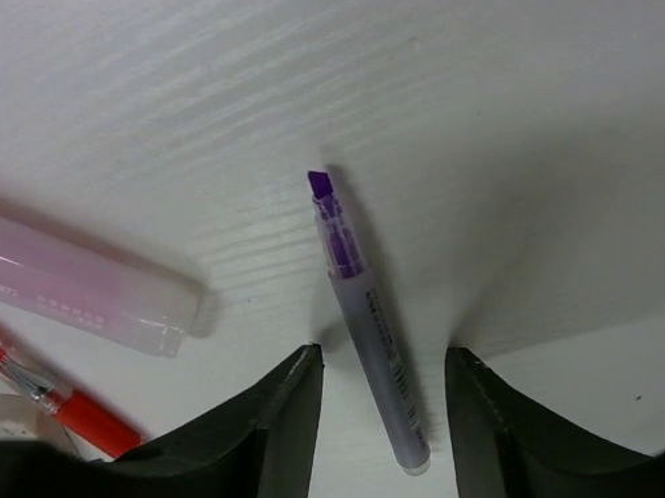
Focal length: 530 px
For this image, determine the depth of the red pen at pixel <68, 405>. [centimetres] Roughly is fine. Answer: Somewhere near 17 cm.
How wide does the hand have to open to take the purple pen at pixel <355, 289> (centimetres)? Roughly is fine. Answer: Around 1 cm across.
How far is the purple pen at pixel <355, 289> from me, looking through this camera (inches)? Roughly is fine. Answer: Maybe 5 in.
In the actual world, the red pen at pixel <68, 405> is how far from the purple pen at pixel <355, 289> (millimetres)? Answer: 113 mm
